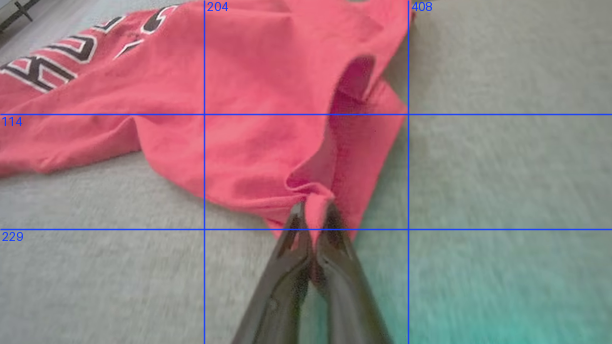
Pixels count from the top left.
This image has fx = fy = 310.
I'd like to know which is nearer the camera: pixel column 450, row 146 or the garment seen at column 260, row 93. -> pixel column 450, row 146
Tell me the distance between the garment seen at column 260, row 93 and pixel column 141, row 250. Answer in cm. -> roughly 8.5 centimetres
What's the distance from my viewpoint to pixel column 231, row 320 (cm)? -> roughly 9.1 centimetres
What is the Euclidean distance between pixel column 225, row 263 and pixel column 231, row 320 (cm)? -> roughly 1.9 centimetres
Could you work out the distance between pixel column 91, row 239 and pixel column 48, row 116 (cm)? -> roughly 10.5 centimetres
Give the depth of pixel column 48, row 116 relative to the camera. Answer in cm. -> roughly 18.2 centimetres
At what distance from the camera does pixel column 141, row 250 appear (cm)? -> roughly 11.5 centimetres
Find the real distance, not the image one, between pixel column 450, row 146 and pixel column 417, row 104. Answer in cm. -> roughly 2.8 centimetres
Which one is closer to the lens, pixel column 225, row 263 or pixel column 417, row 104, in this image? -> pixel column 225, row 263
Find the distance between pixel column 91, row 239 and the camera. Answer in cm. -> roughly 12.6 centimetres
